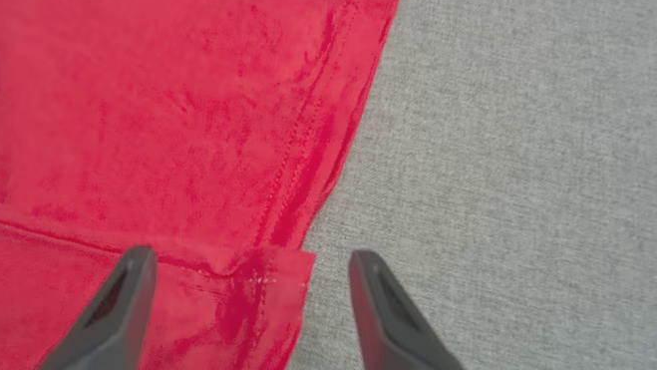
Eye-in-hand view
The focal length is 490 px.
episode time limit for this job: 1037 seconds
<question>From where this photo was taken, how far away is point column 436, row 115? Roughly is fine.</question>
<answer>Its depth is about 7 in.</answer>
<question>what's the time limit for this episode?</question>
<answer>the time limit is 1037 seconds.</answer>
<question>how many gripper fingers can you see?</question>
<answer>two fingers</answer>
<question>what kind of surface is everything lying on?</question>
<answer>a grey woven fabric surface</answer>
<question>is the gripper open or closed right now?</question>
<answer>it's open, with a gap between the two fingers.</answer>
<question>Has the garment at column 156, row 69 got more than 5 in of space between it and the camera? (Y/N)</question>
<answer>Y</answer>
<question>Need to know if point column 464, row 186 is further from the camera than point column 201, row 341. (Y/N)</question>
<answer>Y</answer>
